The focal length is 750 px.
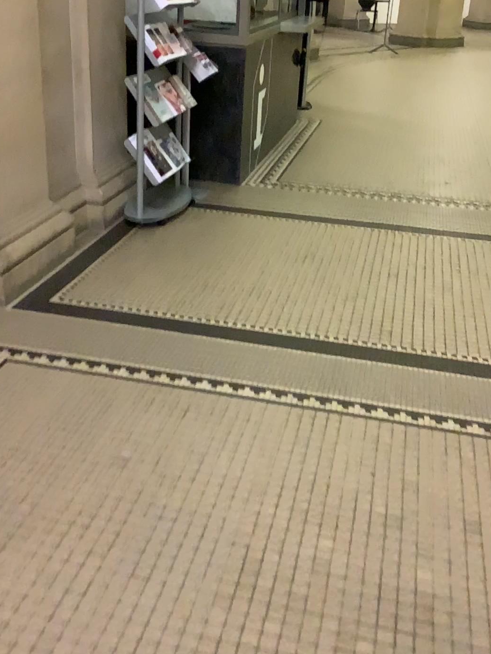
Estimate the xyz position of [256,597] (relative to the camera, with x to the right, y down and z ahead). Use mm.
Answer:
(28, 659, 1900)

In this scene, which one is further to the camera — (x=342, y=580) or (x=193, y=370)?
(x=193, y=370)

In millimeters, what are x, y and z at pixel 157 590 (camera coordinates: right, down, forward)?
(-216, 644, 1906)

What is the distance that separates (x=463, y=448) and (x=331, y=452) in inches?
17.0

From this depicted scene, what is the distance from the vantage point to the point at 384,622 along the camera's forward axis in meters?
1.85

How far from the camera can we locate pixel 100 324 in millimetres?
3174

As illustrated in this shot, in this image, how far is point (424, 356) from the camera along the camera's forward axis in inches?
120

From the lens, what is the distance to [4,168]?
3223 mm

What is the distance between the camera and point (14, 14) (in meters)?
3.13

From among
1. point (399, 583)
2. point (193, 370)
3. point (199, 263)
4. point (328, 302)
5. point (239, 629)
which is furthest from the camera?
point (199, 263)

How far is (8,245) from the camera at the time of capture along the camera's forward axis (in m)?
3.35

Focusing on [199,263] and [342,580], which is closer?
[342,580]

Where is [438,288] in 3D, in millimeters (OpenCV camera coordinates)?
(945, -189, 3690)

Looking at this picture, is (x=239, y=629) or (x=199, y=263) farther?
(x=199, y=263)

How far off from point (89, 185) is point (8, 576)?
2.69 meters

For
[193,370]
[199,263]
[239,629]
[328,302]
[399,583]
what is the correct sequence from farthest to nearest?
[199,263]
[328,302]
[193,370]
[399,583]
[239,629]

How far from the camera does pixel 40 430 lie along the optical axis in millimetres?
2483

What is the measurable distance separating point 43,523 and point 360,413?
1.13 meters

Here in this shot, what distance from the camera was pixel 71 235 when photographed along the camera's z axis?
4004 mm

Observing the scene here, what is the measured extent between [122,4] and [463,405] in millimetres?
2927

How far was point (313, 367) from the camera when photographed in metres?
2.95

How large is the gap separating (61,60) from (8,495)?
92.3 inches

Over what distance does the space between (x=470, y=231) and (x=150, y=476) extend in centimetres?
292
